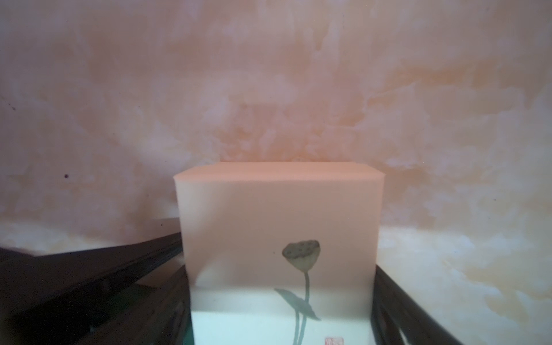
[request] Tell me the distance from the viewpoint to point (x=302, y=314).
[reply] 3.3 inches.
[request] Quick one: depth of point (x=99, y=82)?
[reply] 4.9 inches.
[request] I want to know how far point (x=99, y=82) is from point (x=265, y=70).
[reply] 4.3 inches.
[request] What's the depth to point (x=265, y=70)?
[reply] 4.4 inches.
[request] In this photo, does point (x=117, y=243) lie less than 4 inches from the point the shot was taken from? (Y/N)
[reply] N.
[request] distance camera point (x=85, y=207)
[reply] 5.7 inches.
[request] Need depth of point (x=216, y=42) from the camera.
[reply] 4.4 inches.
